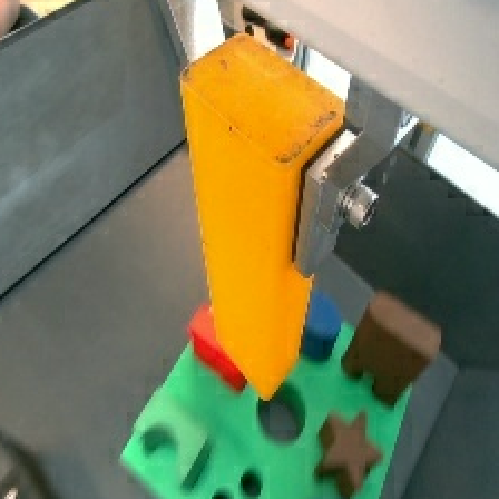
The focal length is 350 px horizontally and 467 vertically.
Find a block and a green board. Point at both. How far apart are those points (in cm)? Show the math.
Block: at (393, 344), depth ~ 30.7 cm
Green board: at (197, 464), depth ~ 31.0 cm
Difference across the image ~ 19.2 cm
Depth difference = 31.0 - 30.7 = 0.3 cm
Straight-line distance = sqrt(difference across the image**2 + depth difference**2) = sqrt(19.2**2 + 0.3**2) = 19.2 cm
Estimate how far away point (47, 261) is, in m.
0.498
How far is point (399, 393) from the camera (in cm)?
34.2
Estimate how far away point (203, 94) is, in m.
0.118
